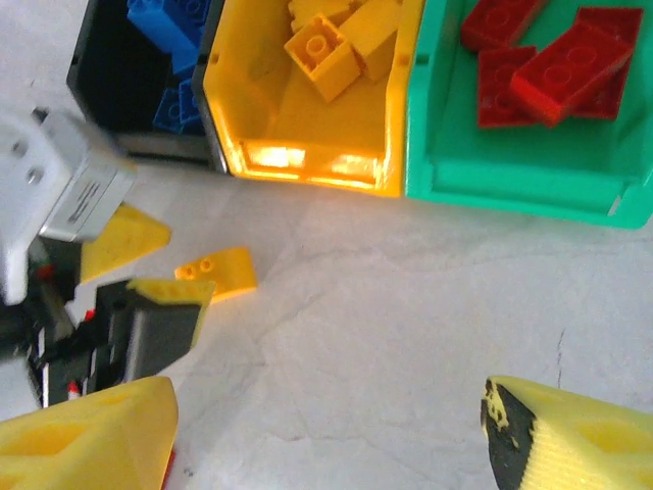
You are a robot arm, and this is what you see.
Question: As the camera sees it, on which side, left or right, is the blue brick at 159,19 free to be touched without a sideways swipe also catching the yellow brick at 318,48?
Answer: left

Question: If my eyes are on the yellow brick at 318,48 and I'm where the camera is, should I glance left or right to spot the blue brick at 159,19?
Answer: left

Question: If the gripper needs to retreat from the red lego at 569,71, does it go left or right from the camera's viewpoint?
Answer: left

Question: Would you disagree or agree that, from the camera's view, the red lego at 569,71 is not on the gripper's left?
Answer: agree

